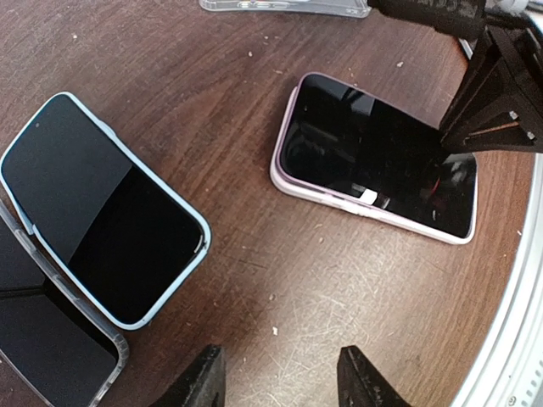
Is the phone at pixel (353, 154) on the gripper's right or left side?
right
How much higher or lower than the tool line is the phone at pixel (353, 154), as seen by the wrist camera (m)?
up 0.051
